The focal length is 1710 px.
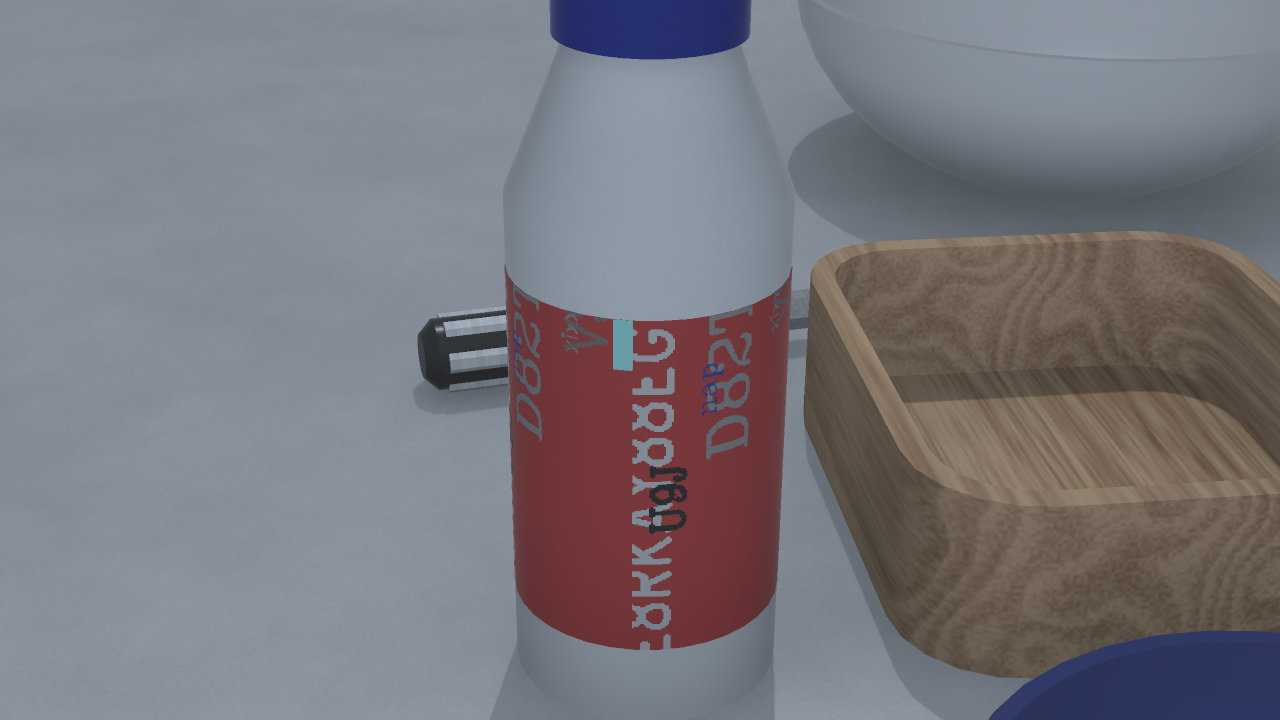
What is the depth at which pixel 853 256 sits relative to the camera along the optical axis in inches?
14.84

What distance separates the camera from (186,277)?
452 millimetres

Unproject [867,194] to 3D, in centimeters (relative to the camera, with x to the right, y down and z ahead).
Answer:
(6.8, -4.9, 51.0)

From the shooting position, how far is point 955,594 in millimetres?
294

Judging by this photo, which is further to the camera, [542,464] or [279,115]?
[279,115]

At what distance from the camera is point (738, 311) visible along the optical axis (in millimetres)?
257

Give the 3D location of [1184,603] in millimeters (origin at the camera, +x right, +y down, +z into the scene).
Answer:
(93, 42, 294)

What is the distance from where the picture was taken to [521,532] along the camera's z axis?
0.284 m

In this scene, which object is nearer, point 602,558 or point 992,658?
point 602,558

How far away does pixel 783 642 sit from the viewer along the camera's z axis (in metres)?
0.306

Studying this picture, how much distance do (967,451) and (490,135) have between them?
24.5 centimetres

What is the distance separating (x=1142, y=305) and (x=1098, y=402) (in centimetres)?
2.7

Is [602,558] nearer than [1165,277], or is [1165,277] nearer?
[602,558]

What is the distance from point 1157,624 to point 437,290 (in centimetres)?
21.6

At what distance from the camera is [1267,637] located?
272 mm

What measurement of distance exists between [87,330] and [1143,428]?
0.252 metres

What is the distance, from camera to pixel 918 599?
0.987 ft
